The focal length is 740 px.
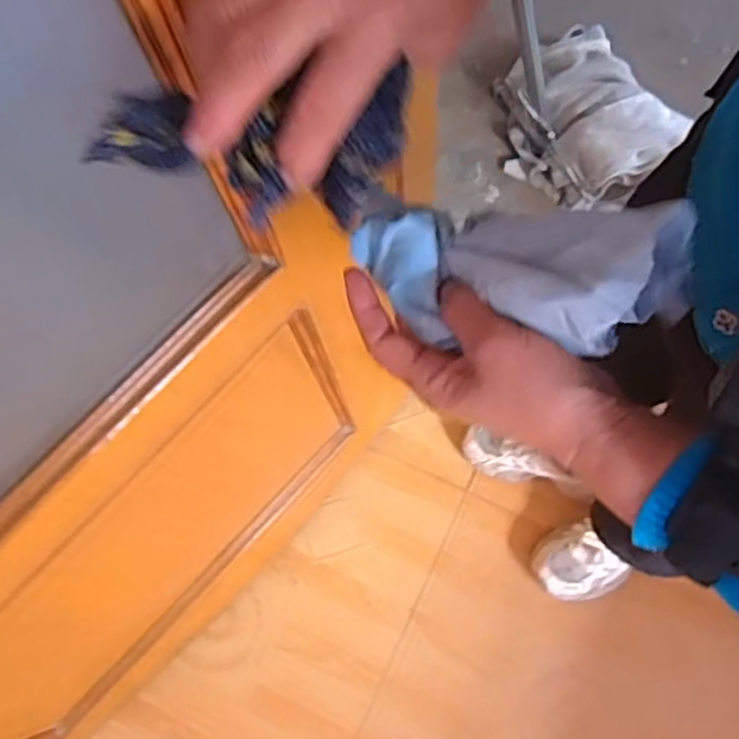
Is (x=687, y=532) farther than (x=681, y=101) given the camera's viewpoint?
No

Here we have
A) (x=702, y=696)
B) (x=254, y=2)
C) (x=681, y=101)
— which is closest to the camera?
(x=254, y=2)

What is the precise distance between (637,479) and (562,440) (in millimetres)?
35

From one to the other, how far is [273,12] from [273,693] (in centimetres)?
107.0

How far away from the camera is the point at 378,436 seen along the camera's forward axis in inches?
49.92

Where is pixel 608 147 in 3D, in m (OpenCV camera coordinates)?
(0.414, -0.383, 1.277)

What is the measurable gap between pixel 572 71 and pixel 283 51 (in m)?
1.193

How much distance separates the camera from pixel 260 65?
27.0 cm

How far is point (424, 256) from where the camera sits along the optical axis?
0.362m

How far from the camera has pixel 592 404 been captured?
0.330 meters

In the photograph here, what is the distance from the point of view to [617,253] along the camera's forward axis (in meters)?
0.304

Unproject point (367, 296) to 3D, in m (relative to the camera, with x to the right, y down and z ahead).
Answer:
(-0.001, -0.038, 0.383)

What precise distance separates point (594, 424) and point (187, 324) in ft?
1.020

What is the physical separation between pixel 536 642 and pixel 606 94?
0.937 m

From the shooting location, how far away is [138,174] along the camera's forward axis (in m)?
1.450

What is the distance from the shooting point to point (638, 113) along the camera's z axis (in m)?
1.290

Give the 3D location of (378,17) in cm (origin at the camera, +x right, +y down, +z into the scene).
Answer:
(0.3, -12.5, 26.3)

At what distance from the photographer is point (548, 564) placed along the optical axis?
3.740ft

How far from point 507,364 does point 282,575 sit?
0.957 m

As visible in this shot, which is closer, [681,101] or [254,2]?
[254,2]

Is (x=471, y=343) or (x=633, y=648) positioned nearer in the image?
(x=471, y=343)

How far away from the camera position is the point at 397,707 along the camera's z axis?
3.723 feet

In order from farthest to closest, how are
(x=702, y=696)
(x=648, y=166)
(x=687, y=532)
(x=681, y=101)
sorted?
1. (x=681, y=101)
2. (x=648, y=166)
3. (x=702, y=696)
4. (x=687, y=532)
